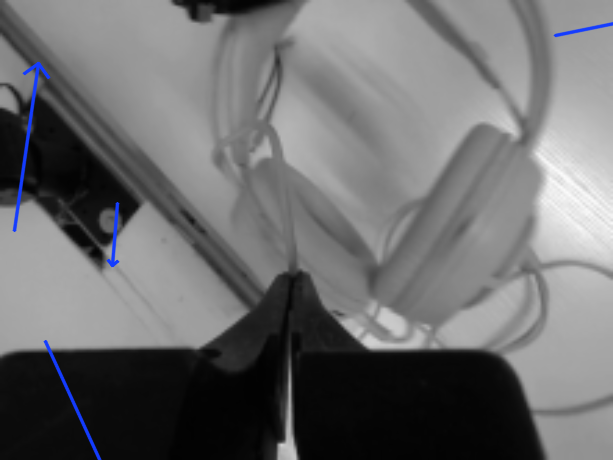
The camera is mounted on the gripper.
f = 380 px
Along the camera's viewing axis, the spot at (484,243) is 16.2 centimeters out.
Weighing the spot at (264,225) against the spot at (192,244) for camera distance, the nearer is the spot at (264,225).
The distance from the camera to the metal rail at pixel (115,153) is 44.2 centimeters.
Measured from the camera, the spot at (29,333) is 49.8 centimeters away.
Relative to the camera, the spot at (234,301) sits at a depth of 41.7 centimeters.
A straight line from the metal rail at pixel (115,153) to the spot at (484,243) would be 42.4 centimeters long.
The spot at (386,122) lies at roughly 36.2 centimeters from the camera.
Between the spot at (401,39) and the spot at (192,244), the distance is 30.1 centimeters.
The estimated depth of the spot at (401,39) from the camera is 35.2 centimeters.
